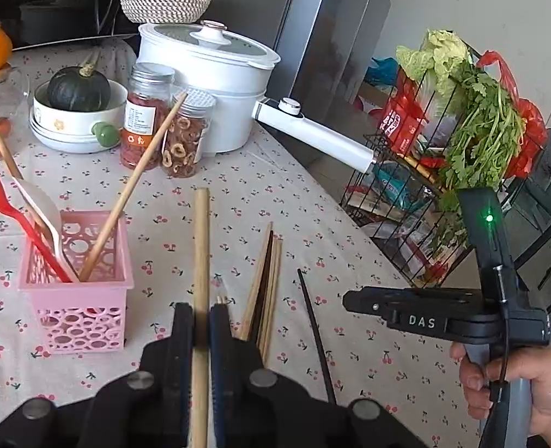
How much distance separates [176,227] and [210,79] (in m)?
0.212

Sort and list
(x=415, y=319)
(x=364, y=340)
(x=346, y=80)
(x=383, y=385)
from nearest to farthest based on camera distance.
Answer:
1. (x=415, y=319)
2. (x=383, y=385)
3. (x=364, y=340)
4. (x=346, y=80)

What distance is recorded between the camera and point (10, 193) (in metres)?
0.312

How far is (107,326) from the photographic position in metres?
0.220

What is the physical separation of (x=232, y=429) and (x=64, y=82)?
483mm

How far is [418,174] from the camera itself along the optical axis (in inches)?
22.61

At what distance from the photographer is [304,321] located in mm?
355

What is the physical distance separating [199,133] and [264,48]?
9.04 inches

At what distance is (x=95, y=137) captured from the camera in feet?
1.247

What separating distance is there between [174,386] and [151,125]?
0.399m

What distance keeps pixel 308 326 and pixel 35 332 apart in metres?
0.274

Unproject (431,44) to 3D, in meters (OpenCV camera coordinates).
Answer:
(0.277, -0.288, 0.457)

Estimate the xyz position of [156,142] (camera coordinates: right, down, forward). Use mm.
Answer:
(-87, -62, 235)

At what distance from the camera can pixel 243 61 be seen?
42.7 centimetres

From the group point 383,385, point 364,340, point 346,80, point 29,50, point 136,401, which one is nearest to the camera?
point 136,401

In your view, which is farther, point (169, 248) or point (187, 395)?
point (169, 248)

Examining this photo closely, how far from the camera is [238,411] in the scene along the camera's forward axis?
6.9 cm

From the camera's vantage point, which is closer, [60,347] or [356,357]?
[60,347]

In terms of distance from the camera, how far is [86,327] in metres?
0.211

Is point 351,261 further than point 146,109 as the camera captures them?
Yes

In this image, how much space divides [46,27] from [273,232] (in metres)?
0.534

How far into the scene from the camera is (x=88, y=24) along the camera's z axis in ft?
1.621

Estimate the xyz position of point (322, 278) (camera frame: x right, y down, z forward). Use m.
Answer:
(0.061, 0.067, 0.419)
